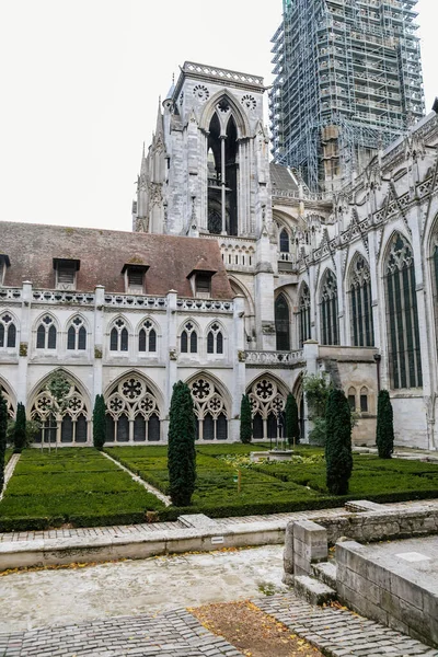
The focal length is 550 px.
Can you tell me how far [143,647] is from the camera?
6000mm

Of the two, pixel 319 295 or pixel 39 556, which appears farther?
pixel 319 295

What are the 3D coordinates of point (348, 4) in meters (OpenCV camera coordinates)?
(13.99, -34.87, 59.69)

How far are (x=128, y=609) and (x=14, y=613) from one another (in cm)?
146

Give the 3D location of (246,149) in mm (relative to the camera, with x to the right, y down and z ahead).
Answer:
(2384, -15285, 47281)

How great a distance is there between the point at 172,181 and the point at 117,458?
2861cm

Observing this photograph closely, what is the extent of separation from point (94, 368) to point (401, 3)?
56433 mm

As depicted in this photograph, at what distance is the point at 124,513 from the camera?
1216 cm

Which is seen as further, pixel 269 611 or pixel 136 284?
pixel 136 284

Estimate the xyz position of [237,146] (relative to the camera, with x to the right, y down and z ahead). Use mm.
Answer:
(1567, -15813, 48031)

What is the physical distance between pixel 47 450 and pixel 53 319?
7.54m

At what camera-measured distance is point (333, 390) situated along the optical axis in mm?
17062

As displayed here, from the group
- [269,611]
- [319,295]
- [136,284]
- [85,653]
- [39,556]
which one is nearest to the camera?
[85,653]

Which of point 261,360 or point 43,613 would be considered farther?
point 261,360

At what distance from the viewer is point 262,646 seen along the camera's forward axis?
6.11 meters

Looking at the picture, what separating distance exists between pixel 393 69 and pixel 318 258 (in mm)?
31177

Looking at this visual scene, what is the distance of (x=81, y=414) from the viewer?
31.2 m

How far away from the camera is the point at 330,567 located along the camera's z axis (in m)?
8.00

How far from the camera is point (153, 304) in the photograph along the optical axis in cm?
3284

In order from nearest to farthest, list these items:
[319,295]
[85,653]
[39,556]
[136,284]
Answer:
[85,653]
[39,556]
[136,284]
[319,295]

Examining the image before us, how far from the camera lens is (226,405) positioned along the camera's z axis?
33.7 m

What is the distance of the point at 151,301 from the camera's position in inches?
1294

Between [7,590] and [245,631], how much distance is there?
12.4ft
